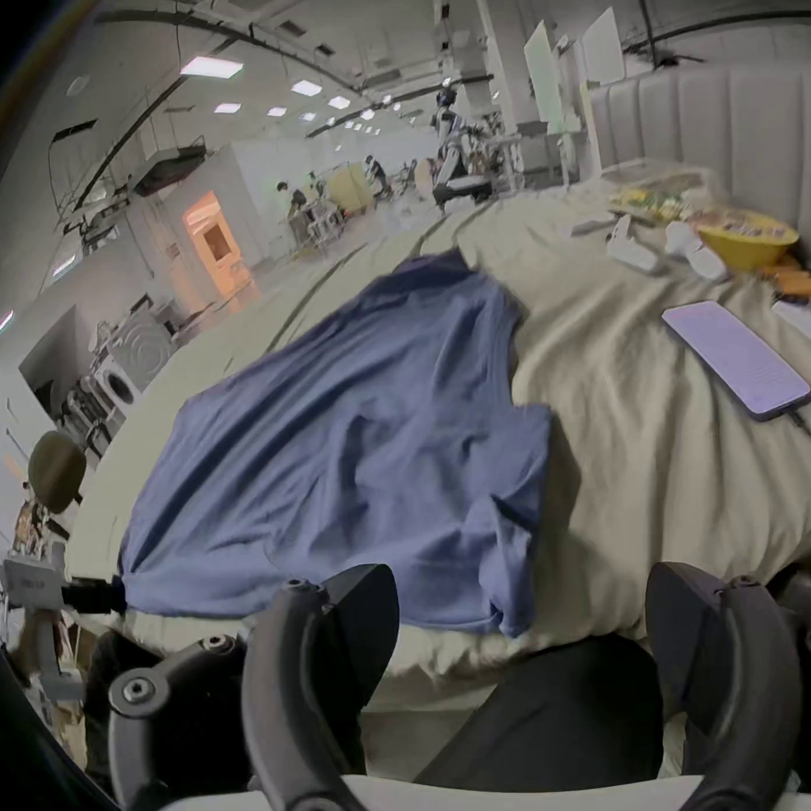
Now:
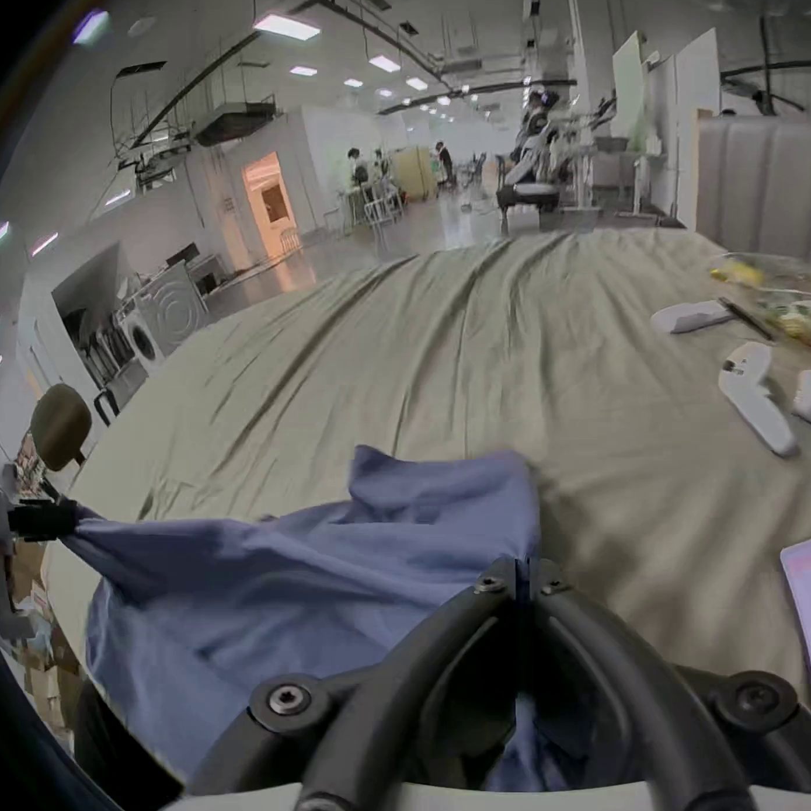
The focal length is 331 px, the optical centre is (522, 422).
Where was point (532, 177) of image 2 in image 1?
[463, 172]
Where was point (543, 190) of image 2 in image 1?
[475, 182]
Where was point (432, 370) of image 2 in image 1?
hidden
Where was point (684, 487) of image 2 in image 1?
[578, 296]
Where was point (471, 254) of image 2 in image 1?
[416, 229]
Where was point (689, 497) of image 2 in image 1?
[582, 299]
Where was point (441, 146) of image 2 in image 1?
[371, 159]
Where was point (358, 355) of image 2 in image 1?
[340, 300]
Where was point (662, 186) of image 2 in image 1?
[588, 159]
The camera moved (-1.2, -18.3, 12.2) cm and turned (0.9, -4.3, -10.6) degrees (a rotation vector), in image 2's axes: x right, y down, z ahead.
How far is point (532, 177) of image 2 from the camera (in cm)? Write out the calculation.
Match in image 1: (463, 172)
Lens distortion: too large to triangulate
Depth ≈ 310.8 cm
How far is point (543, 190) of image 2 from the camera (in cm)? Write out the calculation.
Match in image 1: (475, 182)
Lens distortion: too large to triangulate
Depth ≈ 302.3 cm
